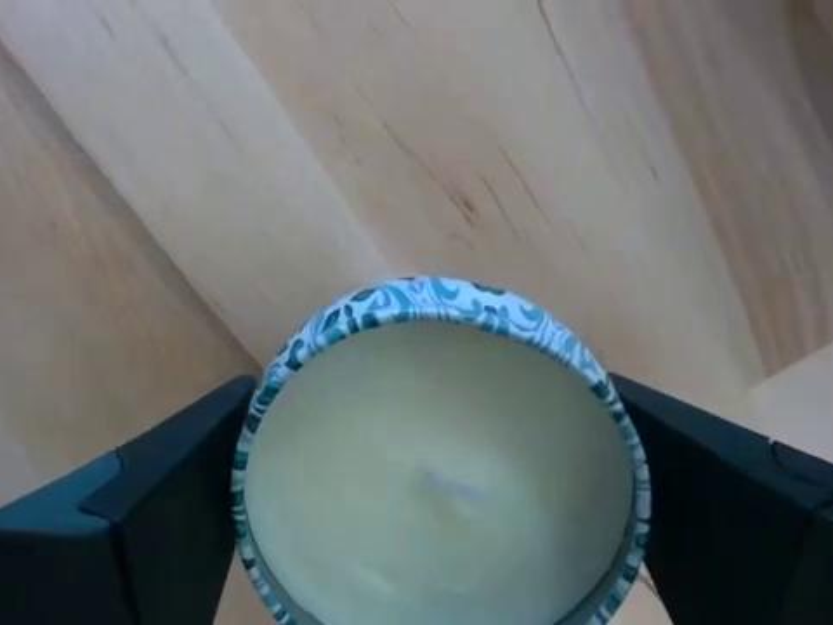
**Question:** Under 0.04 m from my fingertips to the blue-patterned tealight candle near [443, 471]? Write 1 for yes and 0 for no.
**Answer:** 1

